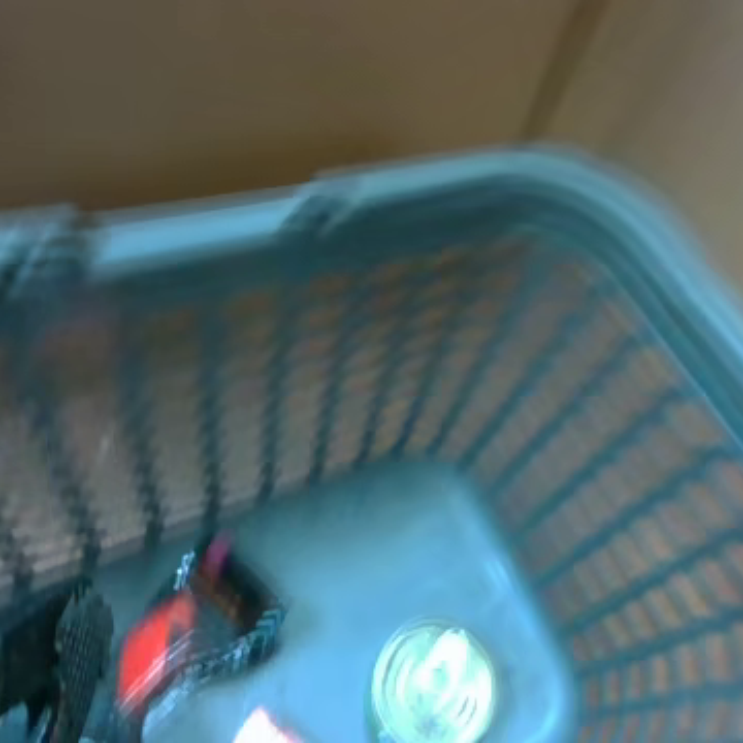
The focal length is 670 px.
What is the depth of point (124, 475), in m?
0.339
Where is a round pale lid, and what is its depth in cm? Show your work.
Location: (436, 671)
Edges: (372, 683), (496, 683)
Size in the image = 496 - 372 = 124 px
True size ≈ 8.1 cm
Distance = focal length * true size / size in the image = 670 * 8.1 / 124 = 43.8 cm
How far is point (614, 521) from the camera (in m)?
0.400
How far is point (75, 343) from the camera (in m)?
0.254
